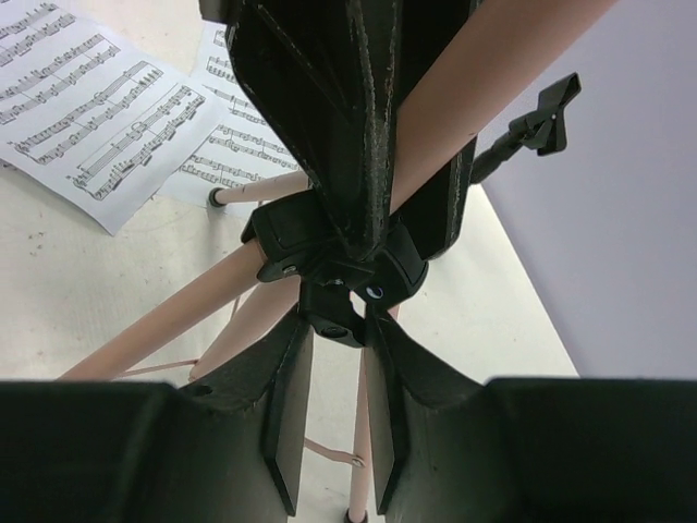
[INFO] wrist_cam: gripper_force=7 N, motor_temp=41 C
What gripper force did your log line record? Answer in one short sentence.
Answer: The log line recorded a gripper force of 7 N.
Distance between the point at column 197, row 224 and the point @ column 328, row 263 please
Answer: 31.5 centimetres
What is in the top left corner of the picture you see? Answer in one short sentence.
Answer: It is a sheet of printed music.
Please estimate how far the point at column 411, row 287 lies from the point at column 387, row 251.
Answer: 1.7 centimetres
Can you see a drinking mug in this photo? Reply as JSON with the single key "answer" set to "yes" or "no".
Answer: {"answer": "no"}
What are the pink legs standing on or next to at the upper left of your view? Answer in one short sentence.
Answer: They are next to some printed sheets of paper lying on the pale surface.
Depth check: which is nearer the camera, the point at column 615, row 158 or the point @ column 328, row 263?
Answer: the point @ column 328, row 263
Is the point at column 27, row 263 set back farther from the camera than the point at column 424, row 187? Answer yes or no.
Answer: yes
